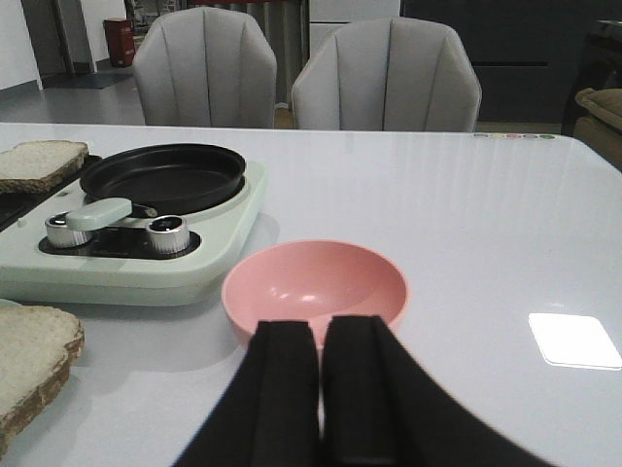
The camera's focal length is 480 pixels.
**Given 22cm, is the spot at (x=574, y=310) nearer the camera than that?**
no

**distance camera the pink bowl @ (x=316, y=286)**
39.6cm

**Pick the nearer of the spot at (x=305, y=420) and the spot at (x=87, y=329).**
the spot at (x=305, y=420)

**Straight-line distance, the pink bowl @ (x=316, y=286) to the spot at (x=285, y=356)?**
30.5cm

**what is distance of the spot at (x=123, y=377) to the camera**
34.2cm

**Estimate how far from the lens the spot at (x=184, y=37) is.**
168.6cm

